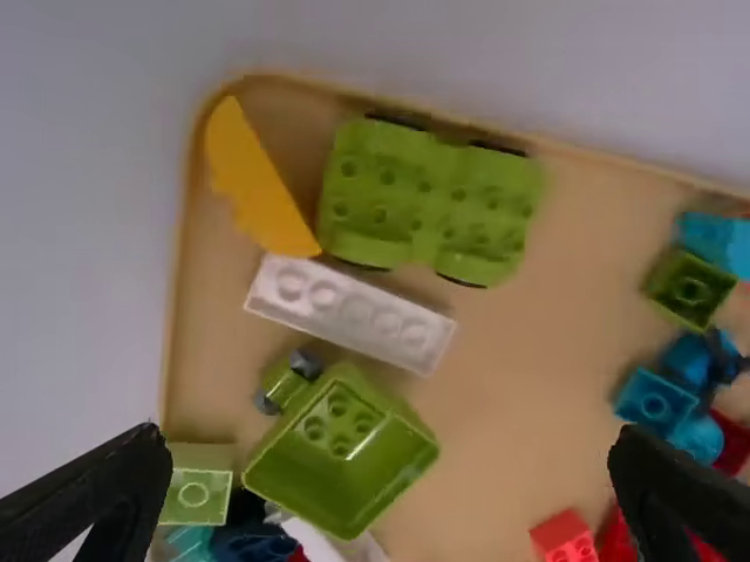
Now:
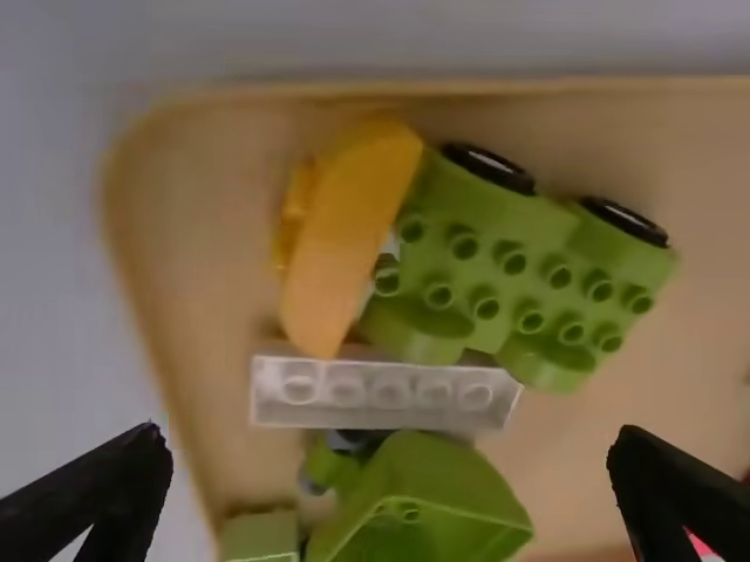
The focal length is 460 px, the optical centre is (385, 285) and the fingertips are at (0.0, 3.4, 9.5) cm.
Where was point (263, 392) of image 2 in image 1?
[259, 288]
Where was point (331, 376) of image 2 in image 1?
[313, 291]
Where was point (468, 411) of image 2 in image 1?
[406, 355]
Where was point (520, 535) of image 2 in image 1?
[431, 454]
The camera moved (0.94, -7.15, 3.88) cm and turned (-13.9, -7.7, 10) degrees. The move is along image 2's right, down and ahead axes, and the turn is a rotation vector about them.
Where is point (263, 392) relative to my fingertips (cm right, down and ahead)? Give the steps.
Same point in image 1: (259, 288)
Lens distortion: small
With the camera's turn undone = (259, 288) rotated by (13.9, 7.7, -10) degrees = (314, 193)
Shift in y = 193 - 392 = -199 px
Pixels from centre = 193 - 285 = -92 px
Depth = (focal length * move down - pixels from centre * move ahead) / shift = (460 * (-7.15) - (-92) * 3.88) / (-199) = (-3289 - (-356.96)) / (-199) = -2932.04 / (-199) = 14.7 cm
Right of the camera = (x - centre x) * depth / focal length = (263 - 385) * 14.7 / 460 = -3.9 cm
Down from the camera = (y - centre y) * depth / focal length = (392 - 285) * 14.7 / 460 = 3.4 cm
Offset = (right, down, depth) - fingertips = (-3.9, 3.4, 14.7) - (0.0, 3.4, 9.5) = (-3.9, 0.0, 5.2) cm
Is that point where the fingertips would close? no
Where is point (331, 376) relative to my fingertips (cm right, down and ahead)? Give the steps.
Same point in image 1: (313, 291)
Lens distortion: small
With the camera's turn undone = (313, 291) rotated by (13.9, 7.7, -10) degrees = (367, 186)
Shift in y = 186 - 376 = -190 px
Pixels from centre = 186 - 285 = -99 px
Depth = (focal length * move down - pixels from centre * move ahead) / shift = (460 * (-7.15) - (-99) * 3.88) / (-190) = (-3289 - (-384.12)) / (-190) = -2904.88 / (-190) = 15.3 cm
Right of the camera = (x - centre x) * depth / focal length = (331 - 385) * 15.3 / 460 = -1.8 cm
Down from the camera = (y - centre y) * depth / focal length = (376 - 285) * 15.3 / 460 = 3.0 cm
Offset = (right, down, depth) - fingertips = (-1.8, 3.0, 15.3) - (0.0, 3.4, 9.5) = (-1.8, -0.4, 5.8) cm
Is that point where the fingertips would close? no
